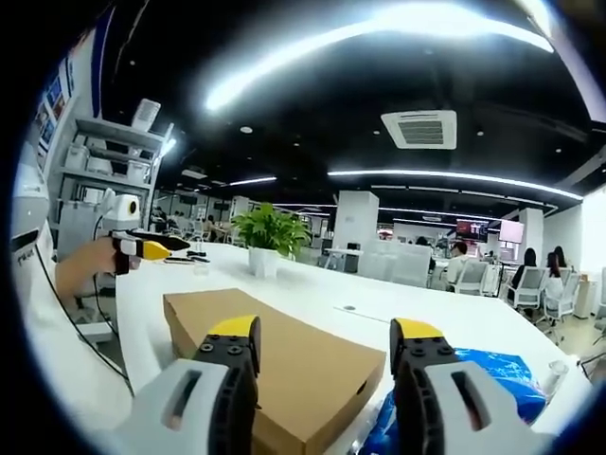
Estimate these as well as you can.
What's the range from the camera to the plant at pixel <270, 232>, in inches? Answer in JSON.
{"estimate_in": 32.6}

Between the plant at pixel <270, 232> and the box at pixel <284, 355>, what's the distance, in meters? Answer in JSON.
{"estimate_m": 0.686}

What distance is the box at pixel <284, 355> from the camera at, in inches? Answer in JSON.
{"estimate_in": 6.8}

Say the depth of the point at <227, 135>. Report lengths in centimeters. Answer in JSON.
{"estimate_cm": 311.7}

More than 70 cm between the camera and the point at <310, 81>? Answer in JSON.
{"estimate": true}

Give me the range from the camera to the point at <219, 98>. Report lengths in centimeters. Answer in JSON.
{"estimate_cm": 205.7}

